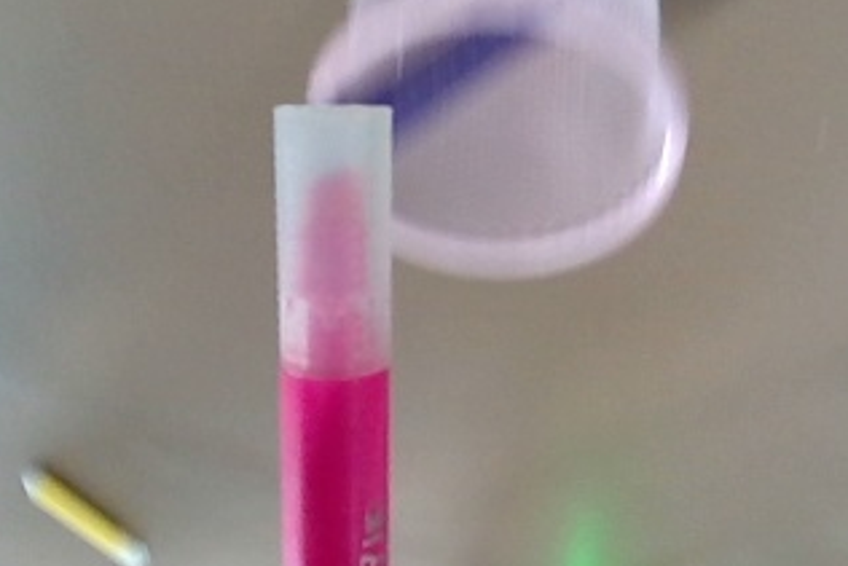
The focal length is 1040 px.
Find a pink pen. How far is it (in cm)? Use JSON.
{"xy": [331, 146], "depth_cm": 12.8}
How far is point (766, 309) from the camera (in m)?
0.452
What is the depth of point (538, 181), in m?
0.276
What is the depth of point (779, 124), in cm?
36.1
